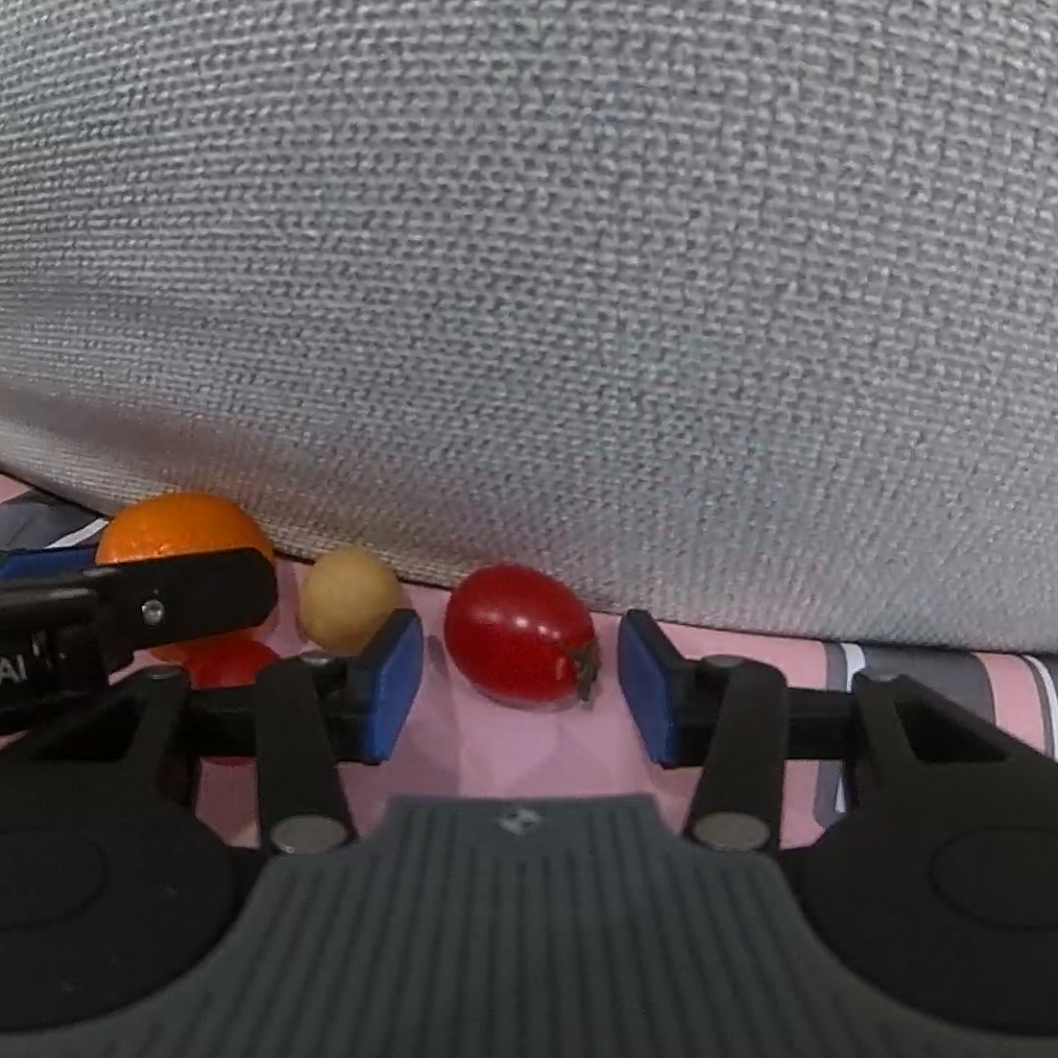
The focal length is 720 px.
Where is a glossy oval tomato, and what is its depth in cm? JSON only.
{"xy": [518, 637], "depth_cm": 13.6}
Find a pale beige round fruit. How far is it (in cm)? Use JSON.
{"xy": [347, 595], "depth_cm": 15.7}
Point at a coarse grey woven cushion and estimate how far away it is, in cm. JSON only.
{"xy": [533, 193], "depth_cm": 10.7}
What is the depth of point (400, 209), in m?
0.113
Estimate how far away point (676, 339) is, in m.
0.120
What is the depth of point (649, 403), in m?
0.131
